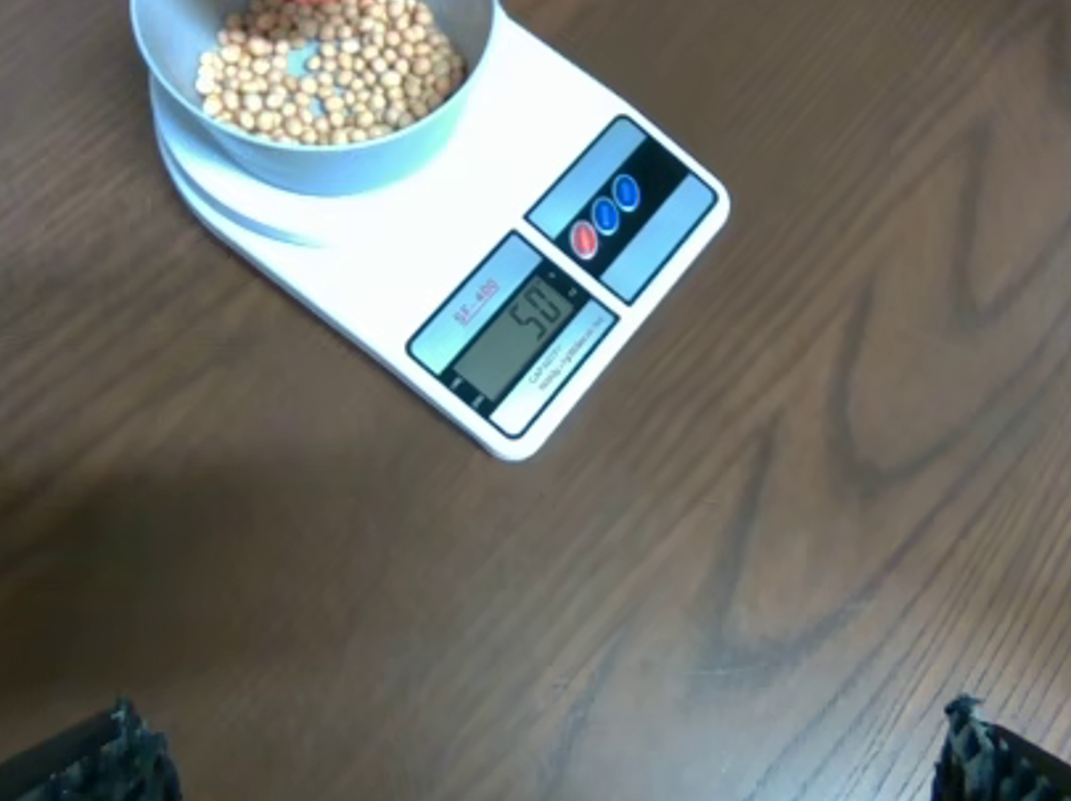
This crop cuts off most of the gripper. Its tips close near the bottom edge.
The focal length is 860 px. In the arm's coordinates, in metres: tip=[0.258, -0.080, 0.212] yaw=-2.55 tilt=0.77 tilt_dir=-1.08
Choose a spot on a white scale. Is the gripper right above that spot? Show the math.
White scale: at (437, 265)
Going straight down, the gripper lands at: (495, 749)
Error right in the image ≈ -0.028 m
Error up in the image ≈ 0.177 m
Image right, in the arm's axes = (cos(yaw), sin(yaw)) = (cos(-2.55), sin(-2.55)) = (-0.830, -0.558)
Image up, in the arm's axes = (-sin(yaw), cos(yaw)) = (0.558, -0.830)
Move = error right × image right + error up × image up = -0.028 × (-0.830, -0.558) + 0.177 × (0.558, -0.830) = (0.122, -0.131) m
Target = tip + move = (0.258, -0.080) + (0.122, -0.131) = (0.380, -0.211) m
Length of the move = √(0.122² + (-0.131)²) = 0.179 m
Lined up (within 0.02 m)? 0.179 ≥ 0.02, so no
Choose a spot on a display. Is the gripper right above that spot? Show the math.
Display: at (503, 350)
Going straight down, the gripper lands at: (495, 749)
Error right in the image ≈ -0.001 m
Error up in the image ≈ 0.145 m
Image right, in the arm's axes = (cos(yaw), sin(yaw)) = (cos(-2.55), sin(-2.55)) = (-0.830, -0.558)
Image up, in the arm's axes = (-sin(yaw), cos(yaw)) = (0.558, -0.830)
Move = error right × image right + error up × image up = -0.001 × (-0.830, -0.558) + 0.145 × (0.558, -0.830) = (0.082, -0.120) m
Target = tip + move = (0.258, -0.080) + (0.082, -0.120) = (0.340, -0.200) m
Length of the move = √(0.082² + (-0.120)²) = 0.145 m
Lined up (within 0.02 m)? 0.145 ≥ 0.02, so no
